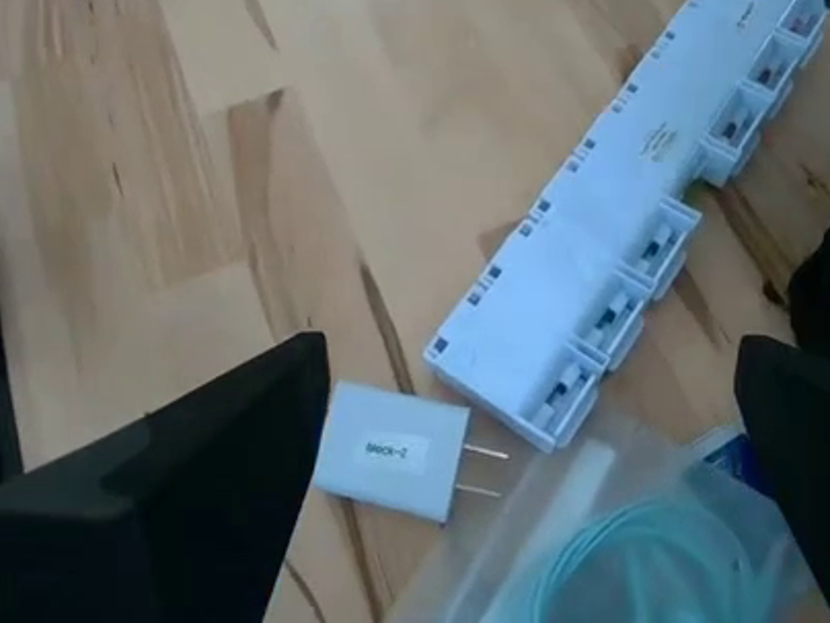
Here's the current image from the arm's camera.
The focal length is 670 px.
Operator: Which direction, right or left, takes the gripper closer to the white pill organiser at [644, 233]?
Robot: Right
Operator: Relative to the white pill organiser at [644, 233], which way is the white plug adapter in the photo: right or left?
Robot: Left
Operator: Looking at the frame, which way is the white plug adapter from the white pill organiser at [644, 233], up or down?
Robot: Down
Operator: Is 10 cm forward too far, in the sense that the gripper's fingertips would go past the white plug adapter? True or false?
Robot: True
